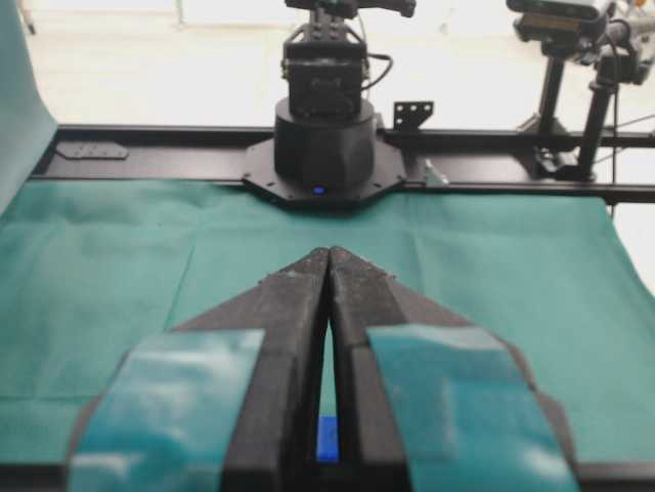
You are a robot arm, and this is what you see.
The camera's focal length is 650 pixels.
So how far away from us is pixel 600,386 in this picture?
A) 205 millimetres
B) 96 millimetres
B) 96 millimetres
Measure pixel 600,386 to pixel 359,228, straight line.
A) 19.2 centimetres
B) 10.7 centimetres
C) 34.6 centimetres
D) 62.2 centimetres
D) 62.2 centimetres
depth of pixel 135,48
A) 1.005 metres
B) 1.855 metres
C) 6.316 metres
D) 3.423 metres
D) 3.423 metres
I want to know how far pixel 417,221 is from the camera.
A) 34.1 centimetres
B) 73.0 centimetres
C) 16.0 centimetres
B) 73.0 centimetres
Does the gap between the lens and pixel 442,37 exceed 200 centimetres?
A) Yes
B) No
A) Yes
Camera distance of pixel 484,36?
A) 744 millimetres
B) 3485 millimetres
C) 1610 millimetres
B) 3485 millimetres
